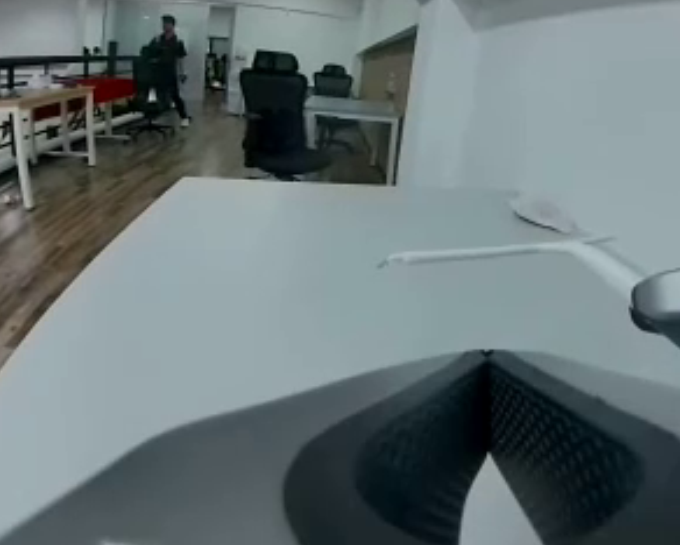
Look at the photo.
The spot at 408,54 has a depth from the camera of 254.4 cm.
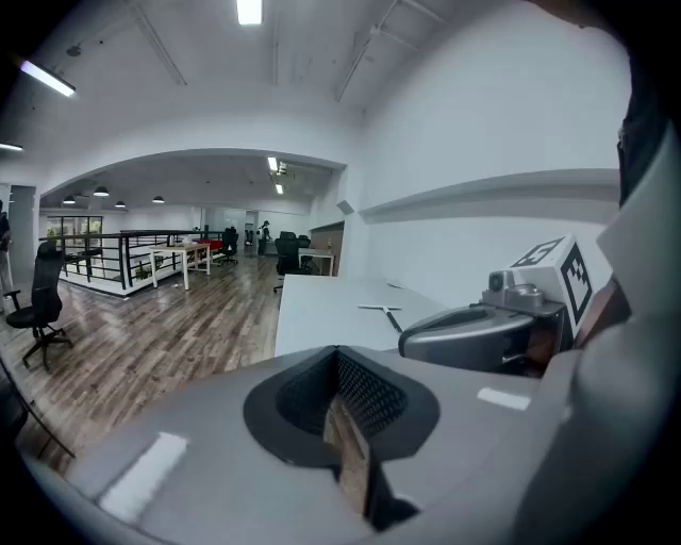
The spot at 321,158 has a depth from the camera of 185.4 cm.
